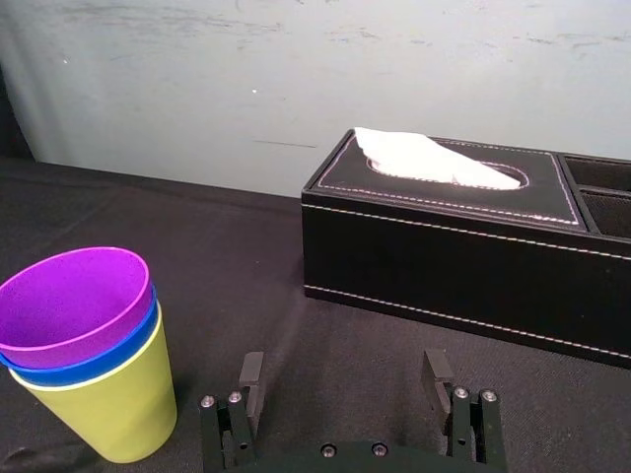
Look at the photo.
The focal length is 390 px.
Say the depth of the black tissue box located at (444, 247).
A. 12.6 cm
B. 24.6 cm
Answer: B.
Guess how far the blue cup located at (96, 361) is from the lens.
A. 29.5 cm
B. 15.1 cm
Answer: B.
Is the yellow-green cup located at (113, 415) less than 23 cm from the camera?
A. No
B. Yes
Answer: B.
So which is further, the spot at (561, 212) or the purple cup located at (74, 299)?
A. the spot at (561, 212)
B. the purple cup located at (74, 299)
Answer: A.
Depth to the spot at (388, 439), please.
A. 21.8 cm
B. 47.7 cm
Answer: A.
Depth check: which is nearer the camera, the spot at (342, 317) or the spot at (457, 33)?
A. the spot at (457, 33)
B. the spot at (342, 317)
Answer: B.
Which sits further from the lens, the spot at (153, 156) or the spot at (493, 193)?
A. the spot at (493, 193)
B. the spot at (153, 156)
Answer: B.
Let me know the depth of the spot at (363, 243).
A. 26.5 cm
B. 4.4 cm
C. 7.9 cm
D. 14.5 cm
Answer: A.
